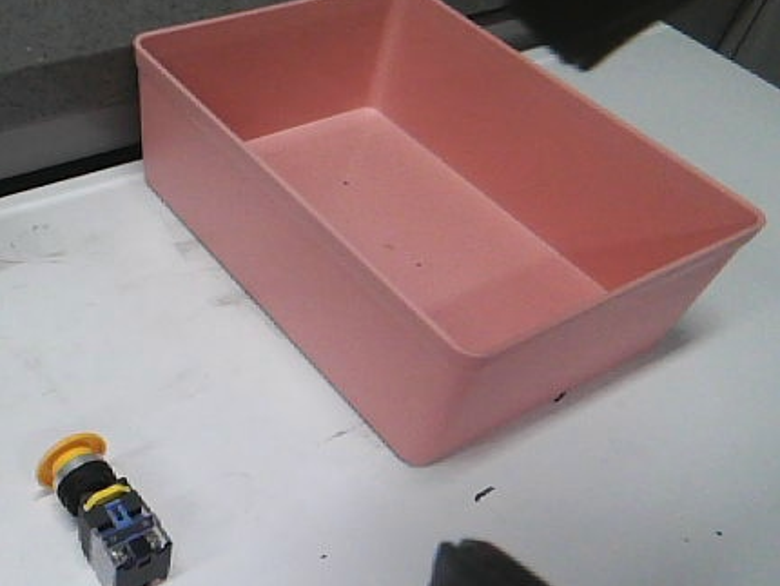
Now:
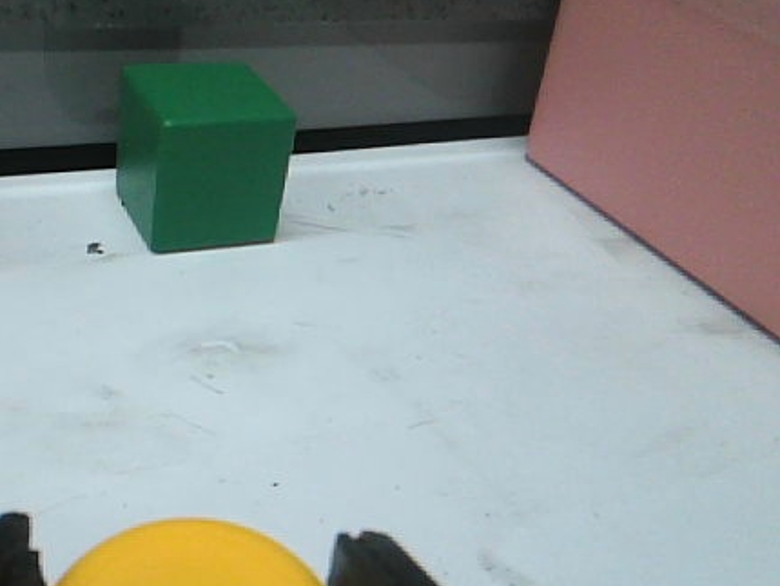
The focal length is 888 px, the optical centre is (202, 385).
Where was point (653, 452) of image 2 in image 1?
[167, 388]
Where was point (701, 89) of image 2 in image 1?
[202, 167]
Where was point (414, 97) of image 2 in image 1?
[65, 150]
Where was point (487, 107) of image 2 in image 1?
[122, 142]
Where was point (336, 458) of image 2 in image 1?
[1, 420]
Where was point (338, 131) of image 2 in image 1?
[19, 179]
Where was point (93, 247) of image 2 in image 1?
out of view
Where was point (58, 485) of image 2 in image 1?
out of view
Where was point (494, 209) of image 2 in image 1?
[117, 228]
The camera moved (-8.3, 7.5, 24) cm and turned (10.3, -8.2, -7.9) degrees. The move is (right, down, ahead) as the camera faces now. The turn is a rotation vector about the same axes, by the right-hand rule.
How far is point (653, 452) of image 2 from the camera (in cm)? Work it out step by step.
Match in image 1: (167, 388)
Lens distortion: small
Without the rotation = (167, 388) rotated by (-10.3, 8.2, 7.9) degrees = (284, 554)
Disparity in x = 284 − 653 = -369 px
Pixels from centre = 284 − 202 = 82 px
Depth = (focal length × move right − pixels from centre × move ahead) / disparity = (888 × (-8.3) − 82 × 24) / (-369) = (-7370.4 − 1968) / (-369) = -9338.4 / (-369) = 25.3 cm
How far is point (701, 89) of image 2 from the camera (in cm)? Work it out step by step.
Match in image 1: (202, 167)
Lens distortion: small
Without the rotation = (202, 167) rotated by (-10.3, 8.2, 7.9) degrees = (347, 340)
Disparity in x = 347 − 701 = -354 px
Pixels from centre = 347 − 202 = 145 px
Depth = (focal length × move right − pixels from centre × move ahead) / disparity = (888 × (-8.3) − 145 × 24) / (-354) = (-7370.4 − 3480) / (-354) = -10850.4 / (-354) = 30.7 cm
